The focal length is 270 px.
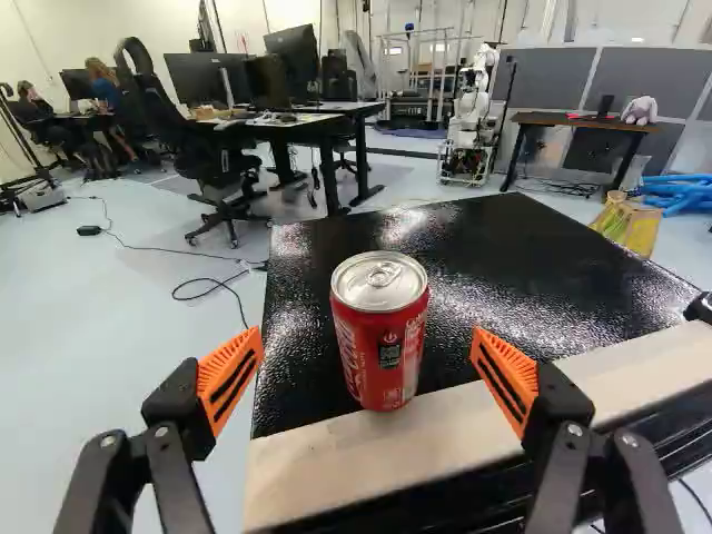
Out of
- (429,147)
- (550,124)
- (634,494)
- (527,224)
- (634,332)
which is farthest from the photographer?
(429,147)

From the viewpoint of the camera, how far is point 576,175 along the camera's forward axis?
2748 millimetres

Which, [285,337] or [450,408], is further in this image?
[285,337]

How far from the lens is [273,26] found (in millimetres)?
5047

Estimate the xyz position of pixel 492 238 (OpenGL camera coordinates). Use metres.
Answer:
(0.184, 0.058, -0.391)

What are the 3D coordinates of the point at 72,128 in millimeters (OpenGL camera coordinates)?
(-4166, 2115, -3593)

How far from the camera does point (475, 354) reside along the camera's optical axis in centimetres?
17.8

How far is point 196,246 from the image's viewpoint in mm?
1996

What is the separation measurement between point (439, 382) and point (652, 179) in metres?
3.52

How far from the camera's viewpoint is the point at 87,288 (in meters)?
1.63

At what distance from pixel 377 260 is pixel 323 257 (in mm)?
229

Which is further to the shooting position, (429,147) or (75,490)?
(429,147)

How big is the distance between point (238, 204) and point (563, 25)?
3696 mm

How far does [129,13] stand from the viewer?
3.61 metres

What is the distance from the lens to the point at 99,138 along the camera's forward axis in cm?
357.6

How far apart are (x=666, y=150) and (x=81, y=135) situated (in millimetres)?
6988

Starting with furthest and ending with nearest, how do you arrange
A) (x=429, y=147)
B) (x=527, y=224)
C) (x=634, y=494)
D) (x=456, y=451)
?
1. (x=429, y=147)
2. (x=527, y=224)
3. (x=456, y=451)
4. (x=634, y=494)

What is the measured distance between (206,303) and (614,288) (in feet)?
5.51

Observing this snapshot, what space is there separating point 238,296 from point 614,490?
5.413ft

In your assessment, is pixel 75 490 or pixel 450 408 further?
pixel 450 408

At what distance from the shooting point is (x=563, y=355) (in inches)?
8.91

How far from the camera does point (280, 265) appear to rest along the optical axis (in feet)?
1.21

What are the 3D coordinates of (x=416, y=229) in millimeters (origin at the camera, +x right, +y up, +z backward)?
(80, 77, -426)
